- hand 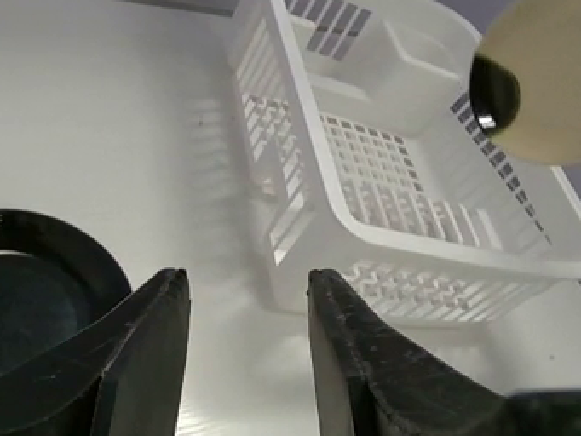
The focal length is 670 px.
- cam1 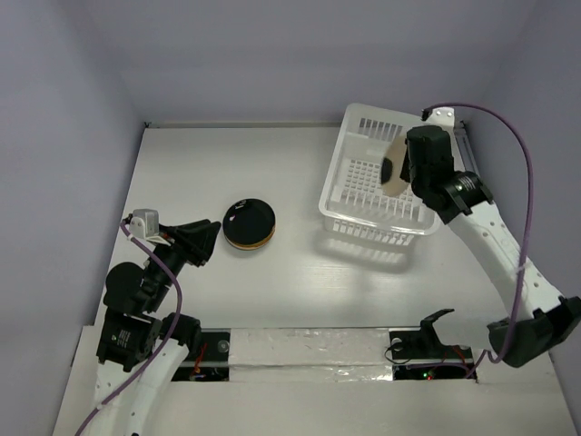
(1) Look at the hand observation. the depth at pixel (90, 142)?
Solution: Approximately 58.2 cm.
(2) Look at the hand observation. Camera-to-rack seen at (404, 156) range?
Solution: It's about 80.9 cm away.
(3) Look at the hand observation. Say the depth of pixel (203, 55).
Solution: Depth: 75.3 cm.
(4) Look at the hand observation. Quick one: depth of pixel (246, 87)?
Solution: Looks like 73.0 cm.
